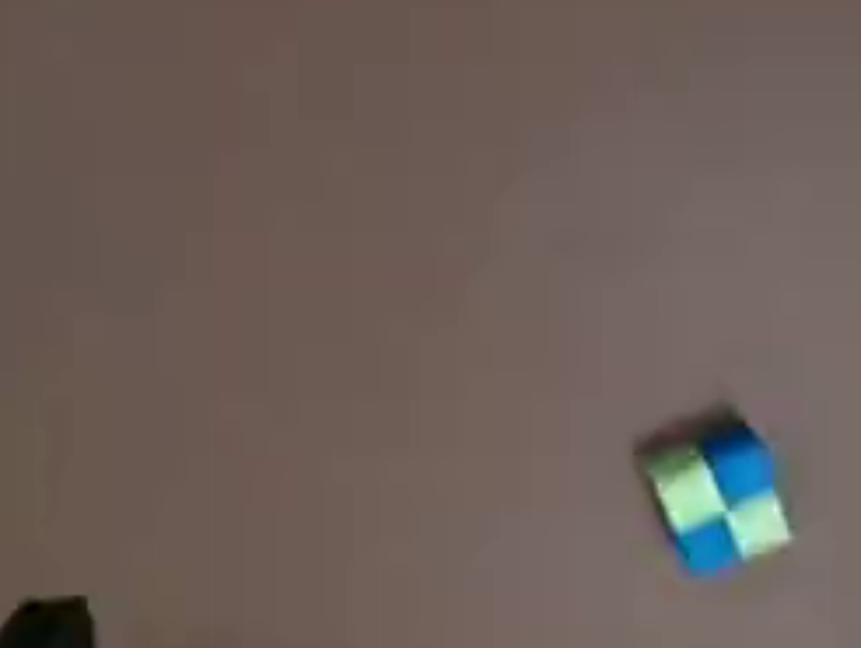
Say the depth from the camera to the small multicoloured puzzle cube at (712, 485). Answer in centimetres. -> 48.4 centimetres.
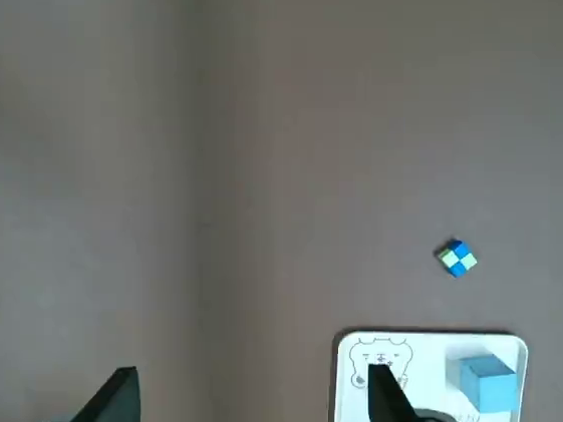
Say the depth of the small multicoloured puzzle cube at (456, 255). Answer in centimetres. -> 58.9 centimetres.
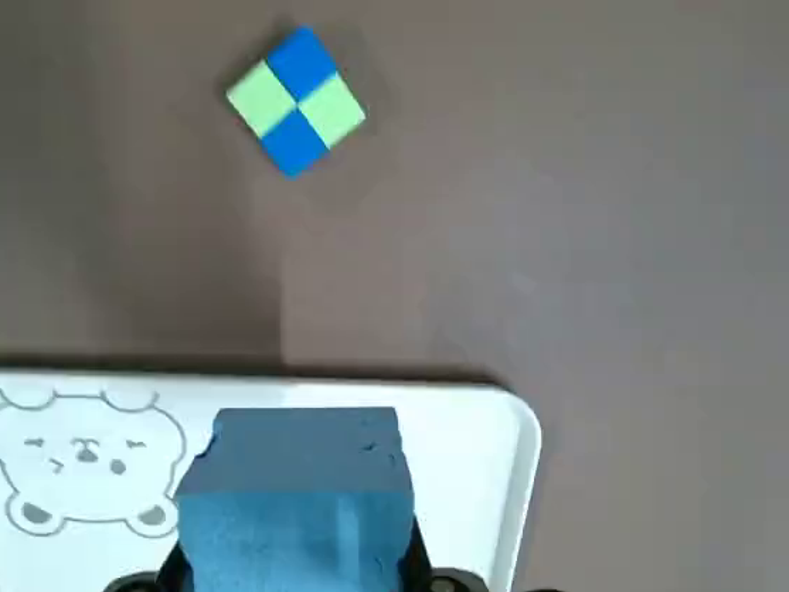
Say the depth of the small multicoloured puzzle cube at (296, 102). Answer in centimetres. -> 21.2 centimetres.
